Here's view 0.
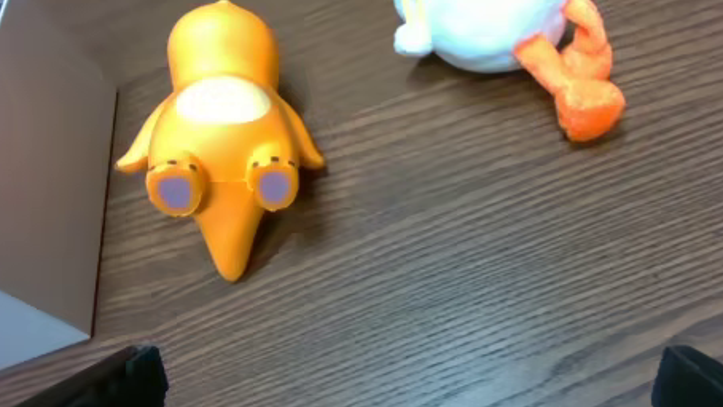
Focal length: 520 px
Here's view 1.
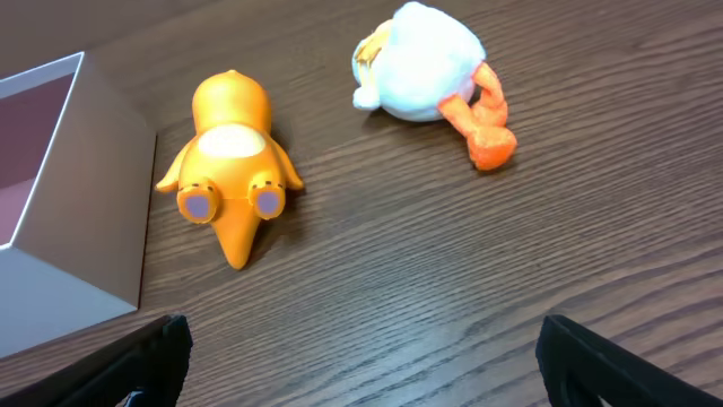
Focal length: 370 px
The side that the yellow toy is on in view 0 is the left.
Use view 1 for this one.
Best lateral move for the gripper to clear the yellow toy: right.
